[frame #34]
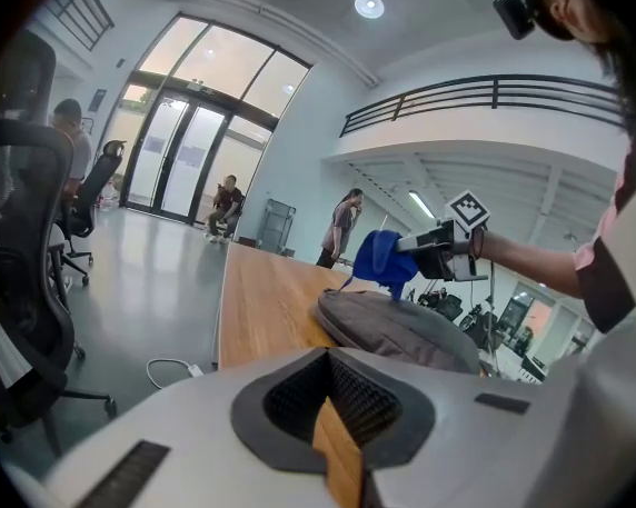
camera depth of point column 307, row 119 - 10.7 feet.
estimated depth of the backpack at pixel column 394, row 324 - 0.9 feet.
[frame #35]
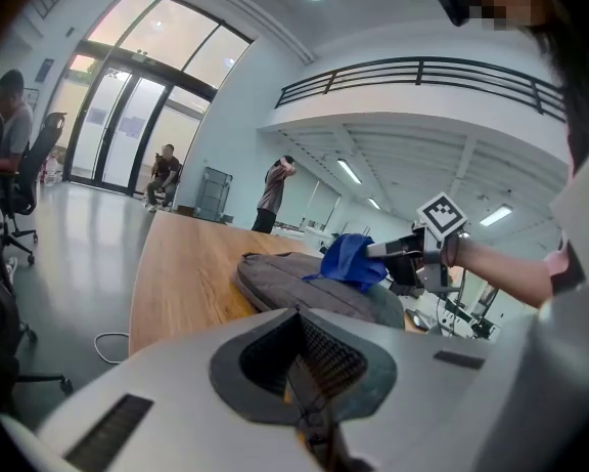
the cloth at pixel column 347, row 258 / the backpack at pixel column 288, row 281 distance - 0.4 feet.
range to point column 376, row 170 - 10.8 feet.
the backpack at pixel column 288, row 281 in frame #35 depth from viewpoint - 1.0 feet.
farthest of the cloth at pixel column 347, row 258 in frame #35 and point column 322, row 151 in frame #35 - Point column 322, row 151 in frame #35.
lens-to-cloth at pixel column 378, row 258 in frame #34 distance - 1.0 feet.
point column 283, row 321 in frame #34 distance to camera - 1.2 feet.
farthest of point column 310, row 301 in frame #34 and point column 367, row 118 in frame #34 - Point column 367, row 118 in frame #34.
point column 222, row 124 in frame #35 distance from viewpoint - 9.1 feet.
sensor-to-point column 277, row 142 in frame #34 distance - 10.6 feet.
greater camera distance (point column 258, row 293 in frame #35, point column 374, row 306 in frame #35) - Point column 258, row 293 in frame #35.
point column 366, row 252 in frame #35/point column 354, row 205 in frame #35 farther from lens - Point column 354, row 205 in frame #35.
